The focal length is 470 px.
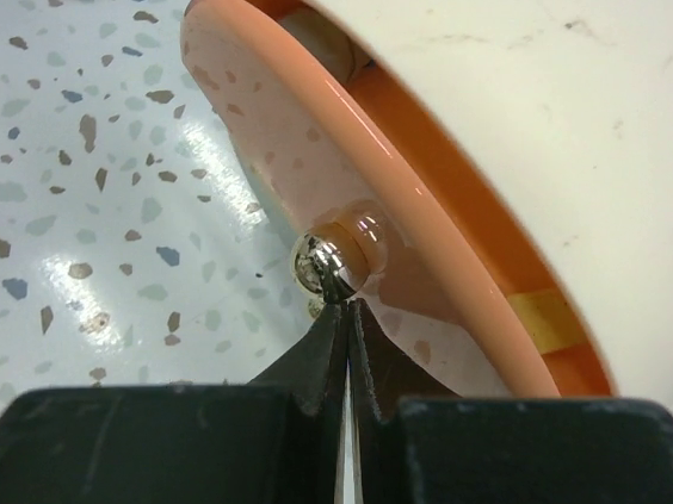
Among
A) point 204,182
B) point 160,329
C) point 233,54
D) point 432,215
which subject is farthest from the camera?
point 204,182

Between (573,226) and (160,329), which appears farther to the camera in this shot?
(160,329)

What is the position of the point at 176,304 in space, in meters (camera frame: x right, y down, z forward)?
(-0.113, 0.037, 0.334)

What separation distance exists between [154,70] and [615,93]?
35.5 centimetres

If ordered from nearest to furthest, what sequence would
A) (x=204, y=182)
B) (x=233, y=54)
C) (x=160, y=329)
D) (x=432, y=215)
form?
(x=432, y=215) < (x=233, y=54) < (x=160, y=329) < (x=204, y=182)

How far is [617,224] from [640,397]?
0.043 meters

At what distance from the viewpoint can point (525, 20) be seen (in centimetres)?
11.4

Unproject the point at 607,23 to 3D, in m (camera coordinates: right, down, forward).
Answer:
(0.069, -0.059, 0.116)

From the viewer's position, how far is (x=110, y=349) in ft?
1.058

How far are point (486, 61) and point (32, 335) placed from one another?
0.335 metres

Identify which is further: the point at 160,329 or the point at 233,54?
the point at 160,329

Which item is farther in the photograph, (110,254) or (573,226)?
(110,254)

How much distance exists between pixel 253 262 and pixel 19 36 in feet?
0.846

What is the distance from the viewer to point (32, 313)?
32.3 centimetres

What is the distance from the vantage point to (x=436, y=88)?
105 mm

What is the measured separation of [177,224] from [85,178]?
0.250ft

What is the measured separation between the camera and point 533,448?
0.031 metres

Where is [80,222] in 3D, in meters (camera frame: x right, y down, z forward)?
(-0.184, -0.021, 0.341)

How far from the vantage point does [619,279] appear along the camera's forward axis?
0.341 ft

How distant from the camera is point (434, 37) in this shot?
0.110m

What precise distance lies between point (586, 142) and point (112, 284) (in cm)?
31.6

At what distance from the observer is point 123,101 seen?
1.201 feet

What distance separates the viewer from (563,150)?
0.345ft
